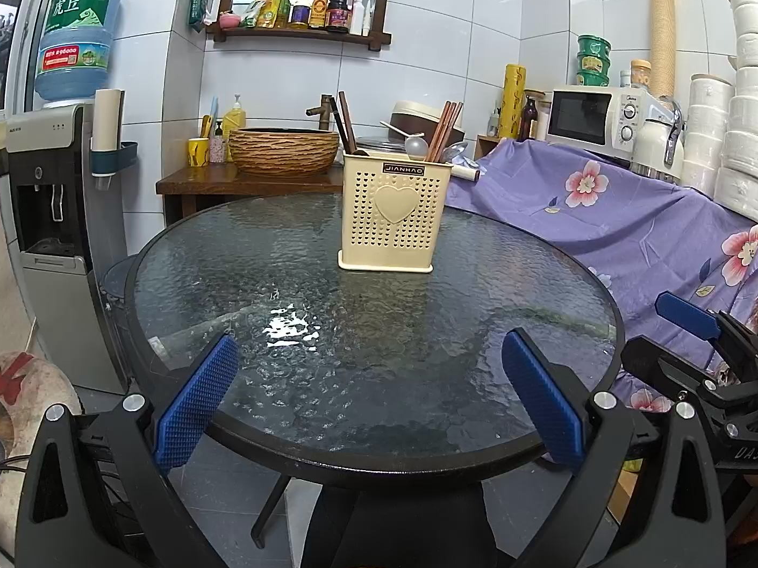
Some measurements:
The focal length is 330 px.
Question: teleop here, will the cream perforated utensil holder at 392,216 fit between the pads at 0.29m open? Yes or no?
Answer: Yes

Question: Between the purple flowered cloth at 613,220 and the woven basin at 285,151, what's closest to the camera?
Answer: purple flowered cloth

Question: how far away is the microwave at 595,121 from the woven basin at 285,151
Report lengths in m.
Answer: 1.045

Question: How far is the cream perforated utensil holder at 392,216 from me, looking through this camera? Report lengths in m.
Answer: 0.431

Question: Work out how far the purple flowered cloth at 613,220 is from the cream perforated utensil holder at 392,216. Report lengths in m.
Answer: 0.673

